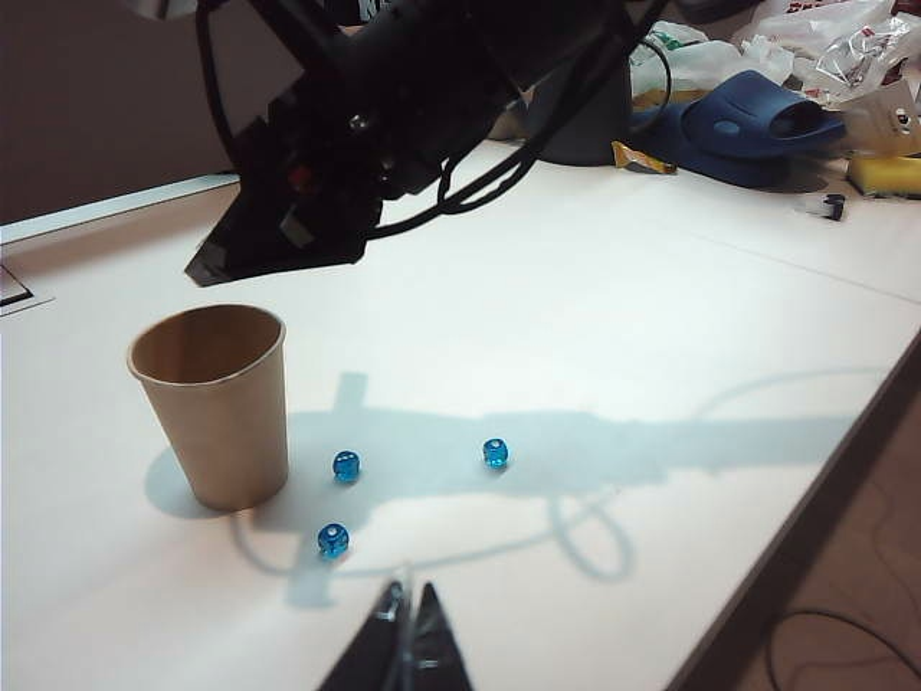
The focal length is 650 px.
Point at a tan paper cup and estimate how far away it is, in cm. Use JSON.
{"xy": [209, 367], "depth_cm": 36.8}
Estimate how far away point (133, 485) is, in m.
0.374
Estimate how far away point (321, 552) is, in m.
0.335
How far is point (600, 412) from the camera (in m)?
0.436
